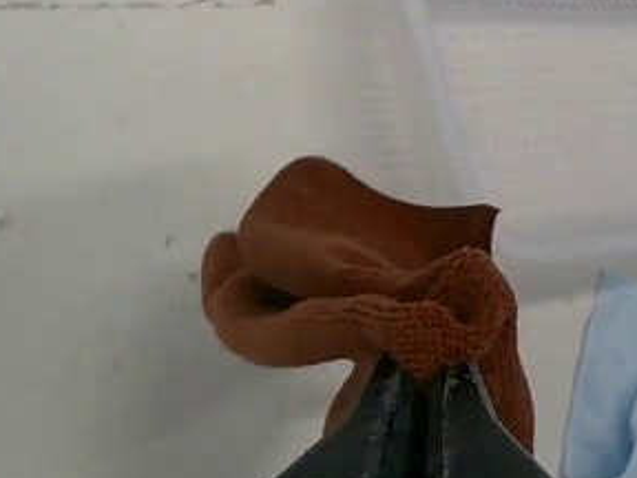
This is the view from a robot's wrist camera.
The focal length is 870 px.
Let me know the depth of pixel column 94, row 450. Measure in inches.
I'd estimate 19.9 inches.
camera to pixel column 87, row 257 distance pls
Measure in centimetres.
Roughly 54.1 centimetres.
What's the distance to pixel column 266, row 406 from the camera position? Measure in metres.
It's roughly 0.540 metres from the lens.
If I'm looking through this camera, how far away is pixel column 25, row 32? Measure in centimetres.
Its depth is about 57.7 centimetres.
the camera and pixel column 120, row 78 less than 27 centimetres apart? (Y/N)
N
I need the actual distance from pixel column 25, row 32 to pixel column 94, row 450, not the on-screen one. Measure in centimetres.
Approximately 26.3 centimetres.
